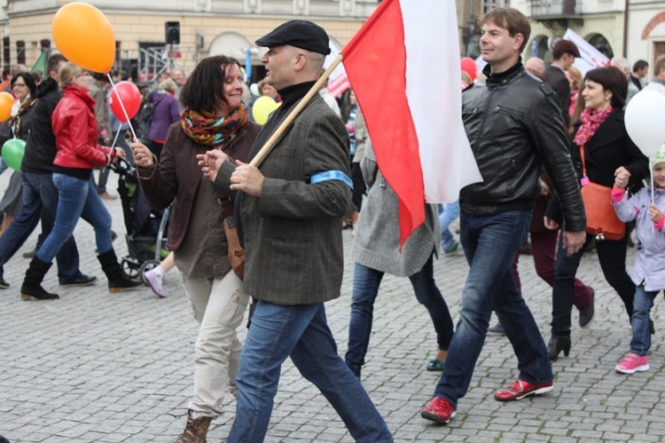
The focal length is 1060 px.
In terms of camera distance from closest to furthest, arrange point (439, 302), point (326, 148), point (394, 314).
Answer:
point (326, 148) < point (439, 302) < point (394, 314)

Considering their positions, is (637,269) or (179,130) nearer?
(179,130)

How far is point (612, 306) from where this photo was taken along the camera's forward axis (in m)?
8.23

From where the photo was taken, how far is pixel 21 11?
162 feet

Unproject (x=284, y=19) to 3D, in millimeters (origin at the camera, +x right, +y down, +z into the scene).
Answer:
(-2207, -9194, 48562)

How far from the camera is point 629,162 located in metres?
6.56

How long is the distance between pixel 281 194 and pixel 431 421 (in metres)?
1.87

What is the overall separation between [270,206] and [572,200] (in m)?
1.91

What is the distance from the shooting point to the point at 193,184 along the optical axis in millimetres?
5105

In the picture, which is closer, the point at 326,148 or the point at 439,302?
the point at 326,148

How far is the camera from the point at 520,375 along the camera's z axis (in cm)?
582

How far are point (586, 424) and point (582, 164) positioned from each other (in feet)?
6.44

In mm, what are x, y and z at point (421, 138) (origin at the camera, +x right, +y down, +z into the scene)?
(411, -380, 4898)

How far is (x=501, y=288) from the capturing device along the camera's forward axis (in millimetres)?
5617

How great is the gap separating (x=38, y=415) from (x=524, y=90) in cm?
301

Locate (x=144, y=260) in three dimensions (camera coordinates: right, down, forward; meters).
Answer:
(-1.68, 0.35, 9.54)

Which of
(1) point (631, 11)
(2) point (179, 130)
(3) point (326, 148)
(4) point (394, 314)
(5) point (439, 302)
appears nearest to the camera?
(3) point (326, 148)

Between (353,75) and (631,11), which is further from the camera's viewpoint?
(631,11)

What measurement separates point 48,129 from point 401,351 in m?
3.60

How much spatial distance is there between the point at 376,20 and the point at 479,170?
1189 millimetres

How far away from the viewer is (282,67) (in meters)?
4.22

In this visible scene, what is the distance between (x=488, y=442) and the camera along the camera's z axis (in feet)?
16.7

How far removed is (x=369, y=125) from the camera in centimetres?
444
